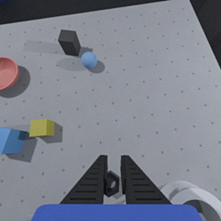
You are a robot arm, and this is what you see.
Relative to the nut at (116, 188), how far back does the ball at (89, 60) sit (centimeters)? Round it. Just the number.
6
Tell me how far into the scene the cube at (2, 140) sits, measured from the camera. Use centimeters. Round it. Just the number.
24
Estimate how far from the lens the block at (41, 128) is. Use centimeters. Round it. Just the number.
26
